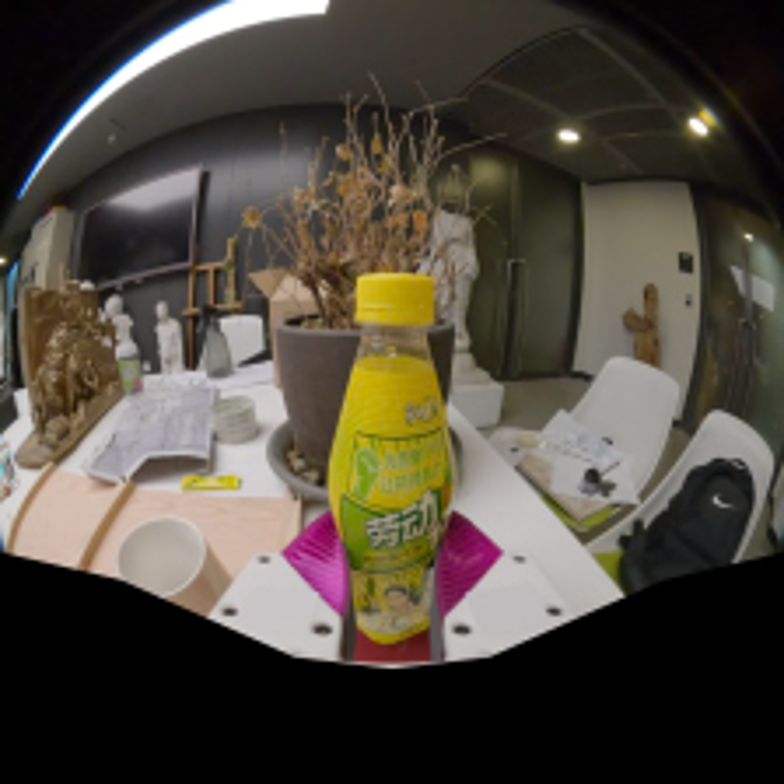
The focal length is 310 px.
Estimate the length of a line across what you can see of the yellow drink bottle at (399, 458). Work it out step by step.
Actual size ≈ 4.3 cm
Edges: (330, 458), (449, 458)
Size in pixels = 449 − 330 = 119 px
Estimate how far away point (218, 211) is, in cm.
180.5
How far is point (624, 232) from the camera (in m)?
2.332
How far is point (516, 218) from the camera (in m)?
2.638
